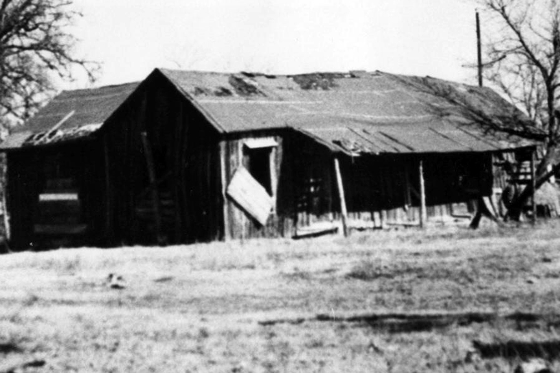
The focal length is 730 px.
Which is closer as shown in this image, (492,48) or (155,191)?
(155,191)

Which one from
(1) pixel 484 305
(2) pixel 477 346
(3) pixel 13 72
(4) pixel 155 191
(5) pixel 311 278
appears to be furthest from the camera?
(3) pixel 13 72

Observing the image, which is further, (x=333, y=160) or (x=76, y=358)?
(x=333, y=160)

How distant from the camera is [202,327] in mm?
9218

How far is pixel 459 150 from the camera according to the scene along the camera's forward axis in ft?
77.2

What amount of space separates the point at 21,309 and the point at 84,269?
4461mm

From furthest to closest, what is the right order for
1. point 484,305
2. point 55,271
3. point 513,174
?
1. point 513,174
2. point 55,271
3. point 484,305

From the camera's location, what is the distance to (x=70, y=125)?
2506cm

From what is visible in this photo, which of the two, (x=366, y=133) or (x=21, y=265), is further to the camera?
(x=366, y=133)

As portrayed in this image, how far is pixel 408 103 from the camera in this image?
2741 centimetres

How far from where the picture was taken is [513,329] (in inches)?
337

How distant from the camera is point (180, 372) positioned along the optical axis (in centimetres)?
723

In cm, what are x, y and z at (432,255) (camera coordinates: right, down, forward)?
(311, 140, 1508)

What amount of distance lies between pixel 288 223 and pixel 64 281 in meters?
8.51

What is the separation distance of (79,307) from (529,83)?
2155 cm

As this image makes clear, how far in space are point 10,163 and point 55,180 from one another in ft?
8.64

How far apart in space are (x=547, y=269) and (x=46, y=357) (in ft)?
28.1

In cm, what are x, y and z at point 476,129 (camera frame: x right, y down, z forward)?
(727, -212, 2730)

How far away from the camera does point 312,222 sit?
21.4 m

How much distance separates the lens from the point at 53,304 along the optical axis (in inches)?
442

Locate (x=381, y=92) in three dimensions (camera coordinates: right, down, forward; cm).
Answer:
(382, -354, 2751)

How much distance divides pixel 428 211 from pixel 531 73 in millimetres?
6820

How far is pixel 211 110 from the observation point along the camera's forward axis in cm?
1996
